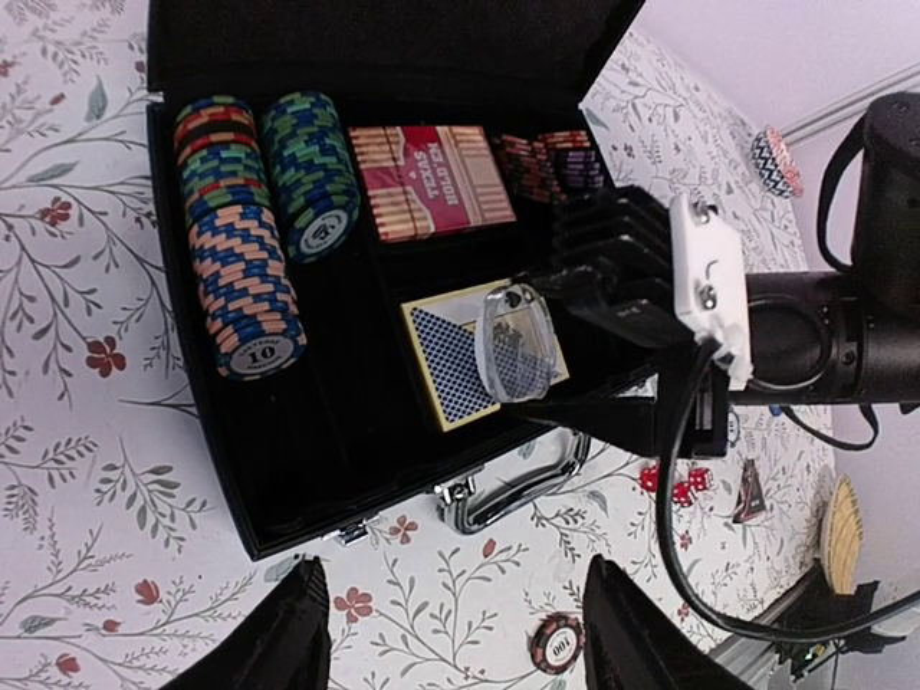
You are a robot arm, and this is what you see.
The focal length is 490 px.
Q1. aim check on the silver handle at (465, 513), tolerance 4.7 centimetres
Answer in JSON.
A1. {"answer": false}

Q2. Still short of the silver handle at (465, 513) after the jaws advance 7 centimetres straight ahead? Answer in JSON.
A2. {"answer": true}

